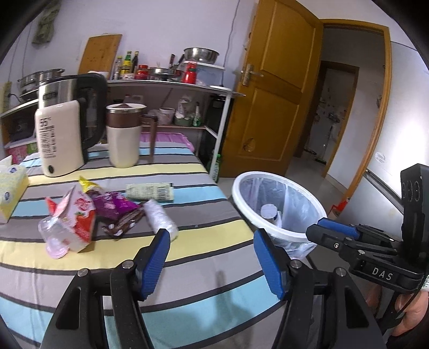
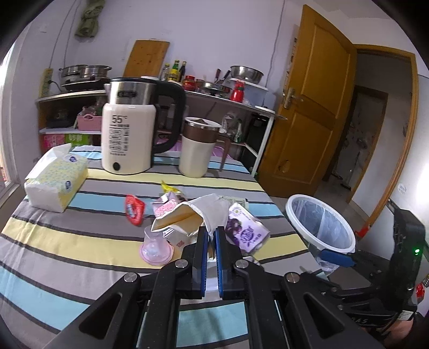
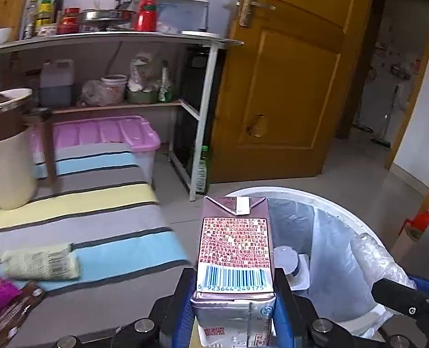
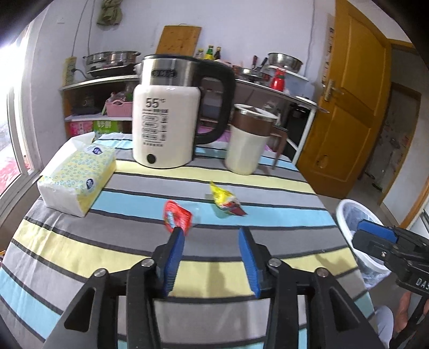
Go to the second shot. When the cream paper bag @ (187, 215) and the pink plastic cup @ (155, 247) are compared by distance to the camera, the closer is the cream paper bag.
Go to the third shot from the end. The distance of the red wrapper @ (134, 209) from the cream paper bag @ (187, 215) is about 12.4 cm.
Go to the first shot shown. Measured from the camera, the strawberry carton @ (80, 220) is 15.1 cm away.
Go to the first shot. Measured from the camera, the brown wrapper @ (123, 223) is 19.8 cm away.
